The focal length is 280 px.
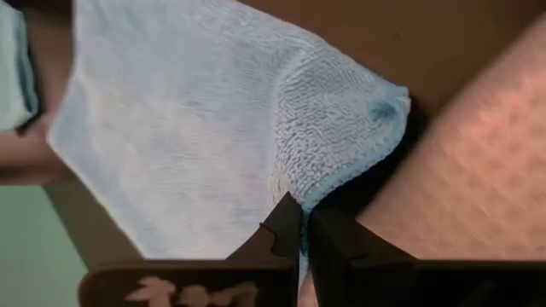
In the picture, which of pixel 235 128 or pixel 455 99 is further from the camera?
pixel 235 128

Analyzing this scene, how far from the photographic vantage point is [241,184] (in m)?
0.16

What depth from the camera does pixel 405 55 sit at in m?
0.11

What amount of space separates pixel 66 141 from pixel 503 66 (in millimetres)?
324

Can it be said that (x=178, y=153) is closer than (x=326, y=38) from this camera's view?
No

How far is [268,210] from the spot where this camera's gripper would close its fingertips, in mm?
47

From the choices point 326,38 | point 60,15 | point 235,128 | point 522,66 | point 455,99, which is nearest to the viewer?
point 522,66

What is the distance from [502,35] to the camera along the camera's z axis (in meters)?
0.10

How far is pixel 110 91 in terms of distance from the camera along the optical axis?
0.23m

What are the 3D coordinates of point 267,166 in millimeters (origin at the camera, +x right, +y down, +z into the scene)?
(-3, 6, 152)

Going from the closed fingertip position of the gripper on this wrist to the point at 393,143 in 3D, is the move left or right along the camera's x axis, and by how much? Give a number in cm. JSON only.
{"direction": "right", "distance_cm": 3.6}

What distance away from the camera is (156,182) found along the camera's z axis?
0.676 ft

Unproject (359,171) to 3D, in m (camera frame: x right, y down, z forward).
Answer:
(0.033, 0.006, 0.105)

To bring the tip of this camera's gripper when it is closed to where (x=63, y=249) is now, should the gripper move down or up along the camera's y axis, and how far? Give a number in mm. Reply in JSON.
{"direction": "down", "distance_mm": 83}

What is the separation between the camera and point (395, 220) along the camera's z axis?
4.32 inches

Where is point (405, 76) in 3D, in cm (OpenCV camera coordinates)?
(5.4, -3.3, 11.3)

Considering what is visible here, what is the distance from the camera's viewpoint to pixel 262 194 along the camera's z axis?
0.16 meters

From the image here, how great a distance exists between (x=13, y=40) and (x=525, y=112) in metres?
0.49

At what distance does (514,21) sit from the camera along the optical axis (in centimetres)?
9.4

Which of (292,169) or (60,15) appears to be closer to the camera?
(292,169)

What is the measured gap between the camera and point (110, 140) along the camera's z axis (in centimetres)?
23.2

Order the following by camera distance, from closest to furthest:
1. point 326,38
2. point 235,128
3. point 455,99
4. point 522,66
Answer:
point 522,66
point 455,99
point 326,38
point 235,128

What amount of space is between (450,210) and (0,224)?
38.9cm

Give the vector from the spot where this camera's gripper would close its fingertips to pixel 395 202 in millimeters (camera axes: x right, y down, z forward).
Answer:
(38, 0, 1)

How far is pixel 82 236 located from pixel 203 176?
206 mm

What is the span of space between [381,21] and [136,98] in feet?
0.58

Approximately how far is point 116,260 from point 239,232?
162 millimetres
